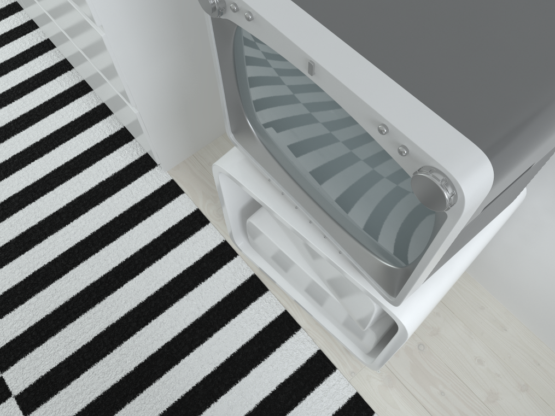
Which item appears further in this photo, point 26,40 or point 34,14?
point 26,40

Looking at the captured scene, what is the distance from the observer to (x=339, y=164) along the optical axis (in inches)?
23.8

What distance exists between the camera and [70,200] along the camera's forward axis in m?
1.39

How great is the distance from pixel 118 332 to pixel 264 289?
0.38 m

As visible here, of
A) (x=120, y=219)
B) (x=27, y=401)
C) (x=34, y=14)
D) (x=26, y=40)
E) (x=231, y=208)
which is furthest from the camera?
(x=26, y=40)

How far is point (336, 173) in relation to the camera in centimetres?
63

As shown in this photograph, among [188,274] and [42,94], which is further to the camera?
[42,94]

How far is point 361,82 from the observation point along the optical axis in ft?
1.54

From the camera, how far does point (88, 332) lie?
3.99 feet

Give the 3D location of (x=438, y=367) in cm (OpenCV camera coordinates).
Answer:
(38, 38, 116)

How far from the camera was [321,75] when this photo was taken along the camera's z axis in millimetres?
493

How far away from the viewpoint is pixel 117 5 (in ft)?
3.10

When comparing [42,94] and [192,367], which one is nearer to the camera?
[192,367]

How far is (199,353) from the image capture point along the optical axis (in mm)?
1183

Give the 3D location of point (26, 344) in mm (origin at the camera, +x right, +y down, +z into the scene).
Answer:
(-623, 339, 1203)

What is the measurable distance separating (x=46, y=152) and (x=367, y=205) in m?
1.20

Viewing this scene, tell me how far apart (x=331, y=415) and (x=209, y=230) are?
22.3 inches

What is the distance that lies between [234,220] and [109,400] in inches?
20.4

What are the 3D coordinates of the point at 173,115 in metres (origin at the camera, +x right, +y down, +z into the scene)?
(-0.27, -0.25, 1.28)

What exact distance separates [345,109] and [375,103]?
0.04 metres

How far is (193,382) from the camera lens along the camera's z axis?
1.15 m

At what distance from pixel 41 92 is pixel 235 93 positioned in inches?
43.7

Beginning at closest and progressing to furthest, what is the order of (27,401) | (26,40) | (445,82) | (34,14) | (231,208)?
(445,82), (231,208), (27,401), (34,14), (26,40)
